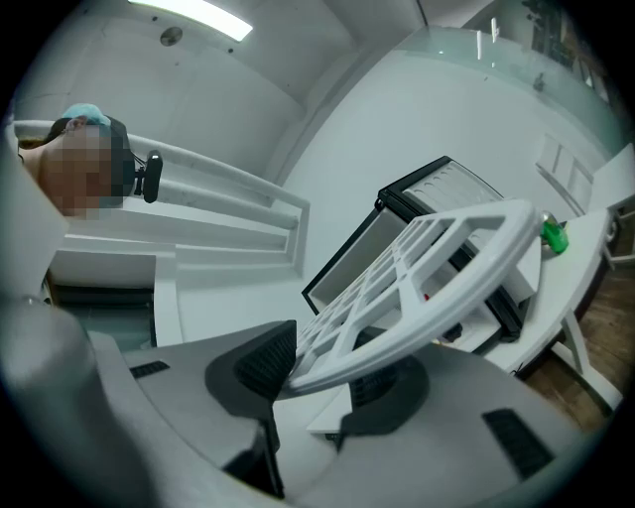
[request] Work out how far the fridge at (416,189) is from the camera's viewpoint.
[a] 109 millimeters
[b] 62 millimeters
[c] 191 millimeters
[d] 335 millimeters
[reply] d
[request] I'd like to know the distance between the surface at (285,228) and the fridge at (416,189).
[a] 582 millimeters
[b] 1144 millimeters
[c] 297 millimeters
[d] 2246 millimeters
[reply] b
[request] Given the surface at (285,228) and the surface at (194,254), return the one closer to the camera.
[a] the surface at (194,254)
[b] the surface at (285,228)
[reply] a
